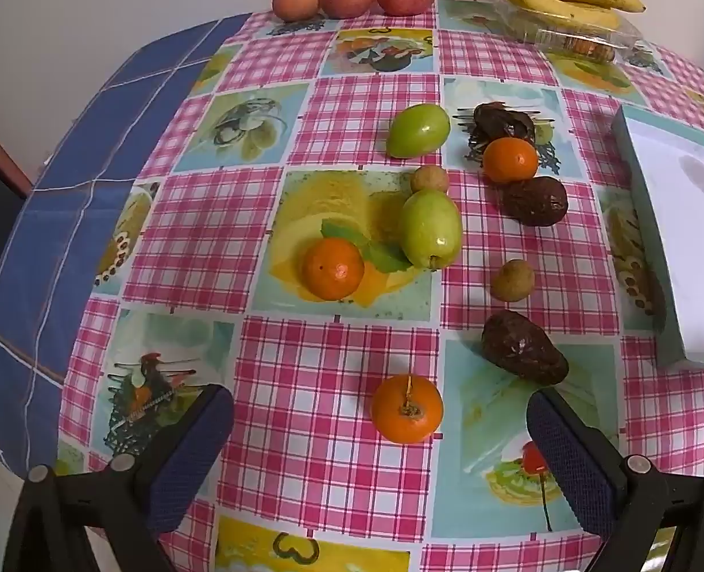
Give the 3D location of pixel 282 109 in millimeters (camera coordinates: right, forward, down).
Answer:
(-68, 299, -165)

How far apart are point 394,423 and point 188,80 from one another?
456 millimetres

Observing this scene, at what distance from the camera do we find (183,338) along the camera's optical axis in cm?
22.0

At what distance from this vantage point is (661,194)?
0.669 feet

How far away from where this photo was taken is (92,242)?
276 mm

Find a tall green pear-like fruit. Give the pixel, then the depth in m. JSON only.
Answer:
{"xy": [430, 228], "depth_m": 0.187}

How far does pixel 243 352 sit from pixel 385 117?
0.218 meters

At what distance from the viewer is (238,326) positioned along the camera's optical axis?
217mm

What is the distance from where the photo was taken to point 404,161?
0.828ft

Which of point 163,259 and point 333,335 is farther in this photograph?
point 163,259

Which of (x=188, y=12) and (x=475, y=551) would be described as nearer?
(x=475, y=551)

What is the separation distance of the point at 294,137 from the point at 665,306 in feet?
1.014

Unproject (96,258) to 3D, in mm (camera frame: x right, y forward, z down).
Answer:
(-240, 266, -25)

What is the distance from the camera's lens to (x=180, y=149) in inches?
11.93

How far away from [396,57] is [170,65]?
0.352 metres

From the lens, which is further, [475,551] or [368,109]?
[368,109]

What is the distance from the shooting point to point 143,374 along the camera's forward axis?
0.213 metres

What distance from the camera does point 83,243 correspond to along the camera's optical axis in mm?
279
